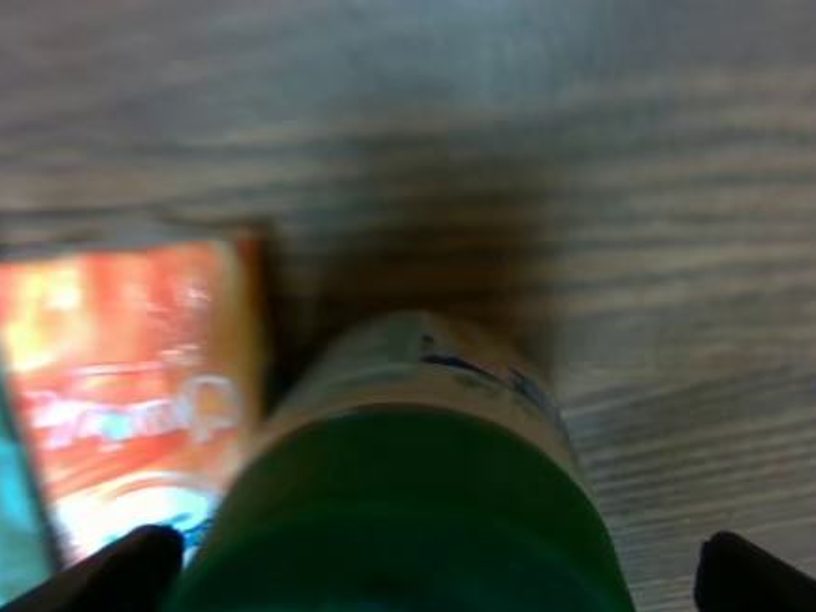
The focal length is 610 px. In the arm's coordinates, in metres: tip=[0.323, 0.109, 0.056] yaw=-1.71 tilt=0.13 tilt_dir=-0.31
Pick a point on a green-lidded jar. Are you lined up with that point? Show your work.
Green-lidded jar: at (404, 558)
Going straight down, the gripper lands at: (438, 403)
Error right in the picture ≈ -0.005 m
Error up in the picture ≈ 0.021 m (measured in the arm's xy plane; from this camera angle, the point appears below the landing spot)
Picture right, in the arm's axes = (cos(yaw), sin(yaw)) = (cos(-1.71), sin(-1.71)) = (-0.139, -0.990)
Picture up, in the arm's axes = (-sin(yaw), cos(yaw)) = (0.990, -0.139)
Move = error right × picture right + error up × picture up = -0.005 × (-0.139, -0.990) + 0.021 × (0.990, -0.139) = (0.021, 0.002) m
Goal = tip + move = (0.323, 0.109) + (0.021, 0.002) = (0.344, 0.111) m
Length of the move = √(0.021² + 0.002²) = 0.021 m
Lined up (within 0.02 m)? 0.021 ≥ 0.02, so no
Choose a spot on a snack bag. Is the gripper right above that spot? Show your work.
Snack bag: at (129, 332)
Going straight down, the gripper lands at: (438, 403)
Error right in the picture ≈ -0.062 m
Error up in the picture ≈ 0.027 m
Picture right, in the arm's axes = (cos(yaw), sin(yaw)) = (cos(-1.71), sin(-1.71)) = (-0.139, -0.990)
Picture up, in the arm's axes = (-sin(yaw), cos(yaw)) = (0.990, -0.139)
Move = error right × picture right + error up × picture up = -0.062 × (-0.139, -0.990) + 0.027 × (0.990, -0.139) = (0.035, 0.058) m
Goal = tip + move = (0.323, 0.109) + (0.035, 0.058) = (0.358, 0.167) m
Length of the move = √(0.035² + 0.058²) = 0.068 m
Lined up (within 0.02 m)? 0.068 ≥ 0.02, so no
